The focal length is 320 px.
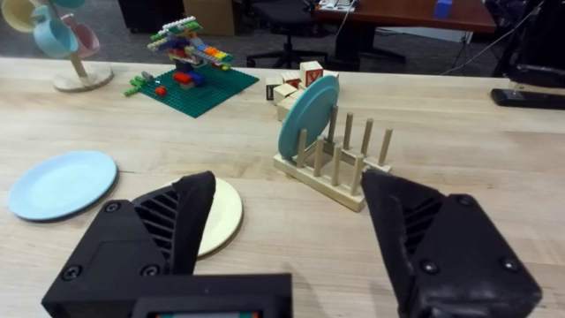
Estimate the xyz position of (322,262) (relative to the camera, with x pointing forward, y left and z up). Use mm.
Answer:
(317, -36, -106)

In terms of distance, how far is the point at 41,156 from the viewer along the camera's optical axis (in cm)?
43.8

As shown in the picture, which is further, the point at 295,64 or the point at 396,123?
the point at 295,64

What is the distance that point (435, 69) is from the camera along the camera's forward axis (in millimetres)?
2547

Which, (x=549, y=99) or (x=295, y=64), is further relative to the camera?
(x=295, y=64)

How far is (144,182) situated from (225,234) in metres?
0.141

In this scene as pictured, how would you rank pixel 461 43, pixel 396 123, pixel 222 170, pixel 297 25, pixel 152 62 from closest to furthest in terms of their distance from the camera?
1. pixel 222 170
2. pixel 396 123
3. pixel 297 25
4. pixel 152 62
5. pixel 461 43

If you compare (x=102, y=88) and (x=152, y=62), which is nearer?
(x=102, y=88)

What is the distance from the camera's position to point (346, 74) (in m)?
0.629

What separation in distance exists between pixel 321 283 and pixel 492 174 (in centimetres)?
27.4

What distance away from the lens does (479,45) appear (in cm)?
287.9

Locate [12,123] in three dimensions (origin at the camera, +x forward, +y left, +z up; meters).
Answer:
(0.498, 0.423, 0.048)

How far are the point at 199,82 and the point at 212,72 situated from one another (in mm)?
60

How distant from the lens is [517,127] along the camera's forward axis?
494 mm

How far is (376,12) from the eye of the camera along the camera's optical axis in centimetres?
124.3

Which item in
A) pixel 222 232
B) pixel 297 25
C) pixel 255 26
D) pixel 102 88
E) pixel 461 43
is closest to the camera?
pixel 222 232

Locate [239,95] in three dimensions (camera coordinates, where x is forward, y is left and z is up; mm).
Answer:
(564, 82, 102)

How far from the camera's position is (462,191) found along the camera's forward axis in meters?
0.390

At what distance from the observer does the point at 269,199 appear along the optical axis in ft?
1.250

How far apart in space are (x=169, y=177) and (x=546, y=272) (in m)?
0.418

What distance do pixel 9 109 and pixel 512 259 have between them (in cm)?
68.4

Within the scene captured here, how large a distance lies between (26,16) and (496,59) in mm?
3043

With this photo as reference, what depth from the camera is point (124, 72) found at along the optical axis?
630 mm
